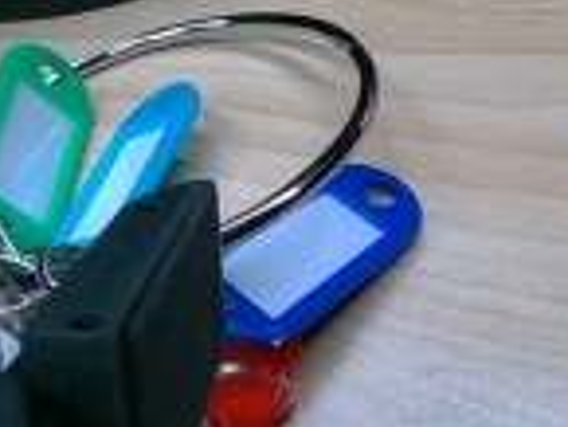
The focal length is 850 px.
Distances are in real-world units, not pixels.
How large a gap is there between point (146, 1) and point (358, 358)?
11.6cm

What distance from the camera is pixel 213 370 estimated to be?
9.7 cm

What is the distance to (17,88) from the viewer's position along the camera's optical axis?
17.1cm

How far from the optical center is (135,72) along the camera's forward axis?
7.66 inches

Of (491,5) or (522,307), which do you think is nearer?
(522,307)

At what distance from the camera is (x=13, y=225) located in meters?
0.15

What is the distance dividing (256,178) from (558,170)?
57mm

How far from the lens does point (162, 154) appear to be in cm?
15.9

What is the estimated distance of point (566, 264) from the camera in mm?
140

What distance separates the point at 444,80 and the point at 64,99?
0.08 meters

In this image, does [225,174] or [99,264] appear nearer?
[99,264]

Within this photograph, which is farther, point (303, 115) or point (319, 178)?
point (303, 115)

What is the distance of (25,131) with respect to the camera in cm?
16.9

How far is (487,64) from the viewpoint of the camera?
0.18m

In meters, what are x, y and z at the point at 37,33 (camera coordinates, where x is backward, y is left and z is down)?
(-0.212, 0.058, -0.043)

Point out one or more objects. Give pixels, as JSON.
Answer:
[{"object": "thin metal ring", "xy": [374, 84]}]

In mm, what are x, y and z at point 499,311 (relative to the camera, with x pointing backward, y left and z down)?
(-136, -35, 16)
